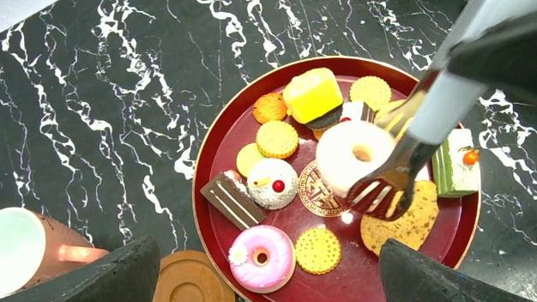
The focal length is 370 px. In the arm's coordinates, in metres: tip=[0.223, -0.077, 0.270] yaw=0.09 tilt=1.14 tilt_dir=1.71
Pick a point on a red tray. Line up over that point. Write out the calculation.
Red tray: pixel (332, 301)
Going straight down, the gripper lands at: (300, 277)
Gap right in the picture ~ 0.032 m
Gap up in the picture ~ -0.024 m
Picture right, in the arm's axes = (cos(yaw), sin(yaw)) = (cos(0.09), sin(0.09)) = (0.996, 0.090)
Picture up, in the arm's axes = (-sin(yaw), cos(yaw)) = (-0.090, 0.996)
Move = gap right * picture right + gap up * picture up = 0.032 * (0.996, 0.090) + (-0.024) * (-0.090, 0.996) = (0.034, -0.021) m
Goal = tip + move = (0.223, -0.077) + (0.034, -0.021) = (0.257, -0.098) m
Distance to move = sqrt(0.034**2 + (-0.021)**2) = 0.040 m
Lined up already (within 0.02 m)? 0.040 >= 0.02, so no
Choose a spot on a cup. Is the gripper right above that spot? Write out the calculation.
Cup: pixel (24, 248)
Going straight down, the gripper lands at: (300, 277)
Gap right in the picture ~ -0.261 m
Gap up in the picture ~ 0.025 m
Picture right, in the arm's axes = (cos(yaw), sin(yaw)) = (cos(0.09), sin(0.09)) = (0.996, 0.090)
Picture up, in the arm's axes = (-sin(yaw), cos(yaw)) = (-0.090, 0.996)
Move = gap right * picture right + gap up * picture up = -0.261 * (0.996, 0.090) + 0.025 * (-0.090, 0.996) = (-0.262, 0.001) m
Goal = tip + move = (0.223, -0.077) + (-0.262, 0.001) = (-0.039, -0.076) m
Distance to move = sqrt((-0.262)**2 + 0.001**2) = 0.262 m
Lined up (within 0.02 m)? 0.262 >= 0.02, so no
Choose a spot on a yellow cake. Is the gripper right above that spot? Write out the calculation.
Yellow cake: pixel (311, 92)
Going straight down, the gripper lands at: (300, 277)
Gap right in the picture ~ 0.018 m
Gap up in the picture ~ 0.190 m
Picture right, in the arm's axes = (cos(yaw), sin(yaw)) = (cos(0.09), sin(0.09)) = (0.996, 0.090)
Picture up, in the arm's axes = (-sin(yaw), cos(yaw)) = (-0.090, 0.996)
Move = gap right * picture right + gap up * picture up = 0.018 * (0.996, 0.090) + 0.190 * (-0.090, 0.996) = (0.001, 0.191) m
Goal = tip + move = (0.223, -0.077) + (0.001, 0.191) = (0.224, 0.114) m
Distance to move = sqrt(0.001**2 + 0.191**2) = 0.191 m
Lined up (within 0.02 m)? 0.191 >= 0.02, so no
